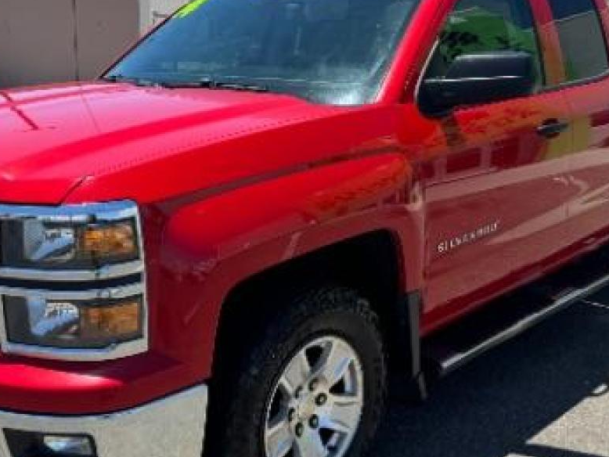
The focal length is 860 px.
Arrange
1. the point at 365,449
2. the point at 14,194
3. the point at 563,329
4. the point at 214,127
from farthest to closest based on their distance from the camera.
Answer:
the point at 563,329 → the point at 365,449 → the point at 214,127 → the point at 14,194

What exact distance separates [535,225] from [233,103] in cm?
168

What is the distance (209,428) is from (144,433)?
12.7 inches

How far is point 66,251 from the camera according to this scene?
7.28 feet

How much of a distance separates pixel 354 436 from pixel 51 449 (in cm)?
116

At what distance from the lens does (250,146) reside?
8.55 feet

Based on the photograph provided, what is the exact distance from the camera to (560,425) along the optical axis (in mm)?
3866

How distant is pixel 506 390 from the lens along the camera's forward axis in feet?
13.8

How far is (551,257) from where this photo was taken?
429 cm

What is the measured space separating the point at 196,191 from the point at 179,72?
150 centimetres

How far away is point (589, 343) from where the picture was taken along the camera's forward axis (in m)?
4.83

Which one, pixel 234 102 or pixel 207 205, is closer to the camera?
pixel 207 205

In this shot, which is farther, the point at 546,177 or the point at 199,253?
the point at 546,177

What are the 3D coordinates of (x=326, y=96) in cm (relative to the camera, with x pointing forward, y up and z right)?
(319, 49, 8)

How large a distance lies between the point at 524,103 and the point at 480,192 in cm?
56

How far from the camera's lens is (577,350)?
4722 millimetres

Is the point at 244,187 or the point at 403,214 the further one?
the point at 403,214

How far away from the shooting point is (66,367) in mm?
2291

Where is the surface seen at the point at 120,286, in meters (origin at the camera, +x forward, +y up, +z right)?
(2.25, -0.15, -0.48)

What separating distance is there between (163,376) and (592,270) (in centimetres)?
330

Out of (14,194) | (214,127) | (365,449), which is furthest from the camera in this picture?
(365,449)

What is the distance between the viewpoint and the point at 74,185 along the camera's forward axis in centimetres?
222

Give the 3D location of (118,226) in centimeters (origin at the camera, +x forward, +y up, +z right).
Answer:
(223, 1, -49)
